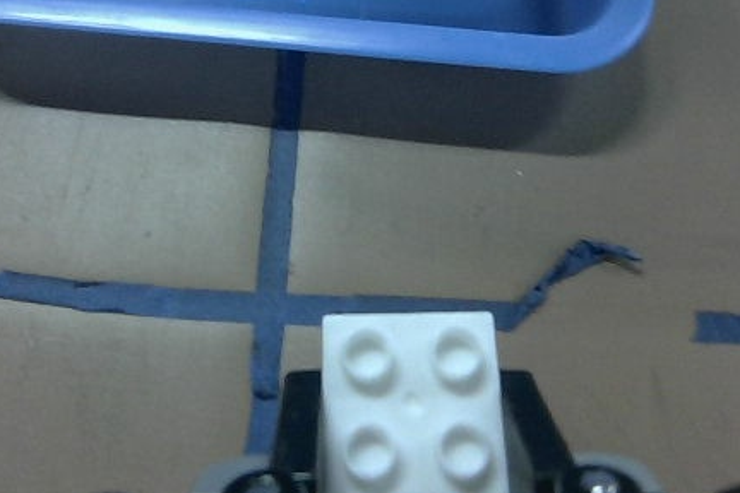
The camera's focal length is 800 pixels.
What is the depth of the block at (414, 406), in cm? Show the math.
True size ≈ 3.2 cm
Edge pixels: (323, 409), (501, 405)
Size in the image = √((501 − 323)² + (409 − 405)²) = 178 px
Distance from the camera = focal length × true size / size in the image = 800 × 3.2 / 178 = 14.4 cm
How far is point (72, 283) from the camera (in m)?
0.257
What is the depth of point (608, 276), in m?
0.261
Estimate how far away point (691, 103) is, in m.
0.291
